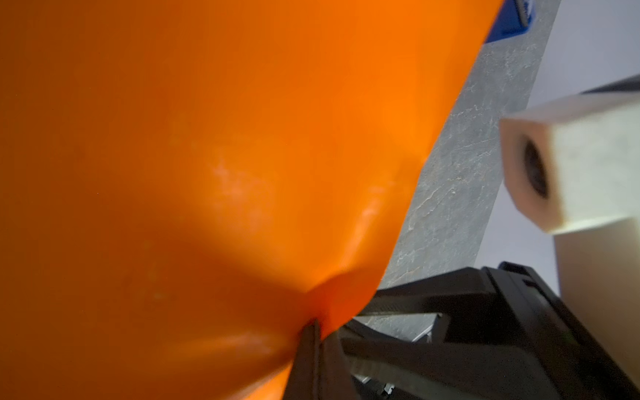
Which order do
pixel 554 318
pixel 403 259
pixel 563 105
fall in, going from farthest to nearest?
pixel 403 259 → pixel 554 318 → pixel 563 105

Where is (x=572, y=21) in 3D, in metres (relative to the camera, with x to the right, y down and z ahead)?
(0.375, -0.249, 0.378)

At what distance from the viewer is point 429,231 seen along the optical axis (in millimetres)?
324

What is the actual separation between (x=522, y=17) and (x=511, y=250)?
1.493 ft

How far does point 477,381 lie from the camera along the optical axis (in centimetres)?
7.7

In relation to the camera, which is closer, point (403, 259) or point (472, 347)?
point (472, 347)

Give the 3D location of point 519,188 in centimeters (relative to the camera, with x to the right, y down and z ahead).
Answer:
(6.5, -0.3, 8.3)

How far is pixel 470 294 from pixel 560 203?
0.06 m

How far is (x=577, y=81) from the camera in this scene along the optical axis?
384 millimetres

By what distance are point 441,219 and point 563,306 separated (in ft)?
0.79

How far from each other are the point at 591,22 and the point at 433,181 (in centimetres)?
35.2

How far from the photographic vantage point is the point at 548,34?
382 millimetres

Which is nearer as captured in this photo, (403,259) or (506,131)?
(506,131)

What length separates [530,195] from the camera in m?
0.08

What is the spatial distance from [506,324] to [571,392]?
28 mm

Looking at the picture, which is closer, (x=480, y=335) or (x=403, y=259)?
(x=480, y=335)

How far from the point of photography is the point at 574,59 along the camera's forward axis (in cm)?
38.3

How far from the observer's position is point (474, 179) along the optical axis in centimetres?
36.5

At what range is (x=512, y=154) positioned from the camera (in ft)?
0.27

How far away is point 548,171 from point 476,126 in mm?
298

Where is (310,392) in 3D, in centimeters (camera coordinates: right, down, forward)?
(-0.2, 4.7, 6.5)

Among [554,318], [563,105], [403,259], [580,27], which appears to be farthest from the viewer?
[580,27]

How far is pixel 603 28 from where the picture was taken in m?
0.36
